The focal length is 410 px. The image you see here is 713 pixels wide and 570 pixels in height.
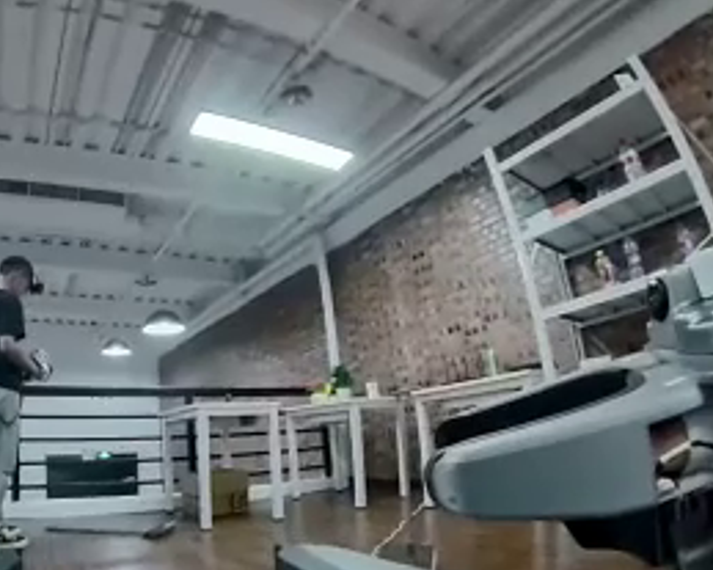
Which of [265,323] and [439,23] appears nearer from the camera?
[439,23]

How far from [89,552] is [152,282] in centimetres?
390.5

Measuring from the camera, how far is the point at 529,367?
295.8cm

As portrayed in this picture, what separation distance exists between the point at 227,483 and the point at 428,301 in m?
2.12

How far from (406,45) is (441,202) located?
4.147 feet

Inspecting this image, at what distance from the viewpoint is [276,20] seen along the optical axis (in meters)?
2.16

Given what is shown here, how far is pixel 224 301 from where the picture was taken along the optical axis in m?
5.66

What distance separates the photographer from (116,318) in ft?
17.57

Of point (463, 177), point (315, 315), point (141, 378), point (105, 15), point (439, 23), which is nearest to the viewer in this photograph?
point (105, 15)

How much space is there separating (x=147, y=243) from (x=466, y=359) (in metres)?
3.71

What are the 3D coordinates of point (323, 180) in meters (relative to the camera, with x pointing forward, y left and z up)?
(4.371, 0.298, 1.059)

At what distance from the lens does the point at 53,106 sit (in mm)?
2405

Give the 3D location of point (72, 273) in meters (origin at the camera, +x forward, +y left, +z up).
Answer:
(4.747, 3.735, 0.263)

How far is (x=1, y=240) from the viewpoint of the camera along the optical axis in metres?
3.57

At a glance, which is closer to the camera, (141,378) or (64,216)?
(64,216)

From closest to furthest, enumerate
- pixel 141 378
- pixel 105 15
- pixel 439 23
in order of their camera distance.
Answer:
pixel 105 15 < pixel 439 23 < pixel 141 378

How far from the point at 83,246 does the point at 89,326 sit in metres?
1.47

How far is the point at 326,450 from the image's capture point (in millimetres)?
3882

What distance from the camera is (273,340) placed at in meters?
5.02

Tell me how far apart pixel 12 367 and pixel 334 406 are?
2158 mm

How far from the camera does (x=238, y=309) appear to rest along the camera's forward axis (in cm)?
568.2

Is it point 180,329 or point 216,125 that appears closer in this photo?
point 216,125

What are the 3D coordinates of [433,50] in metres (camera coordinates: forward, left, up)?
(3.125, -0.656, 1.676)
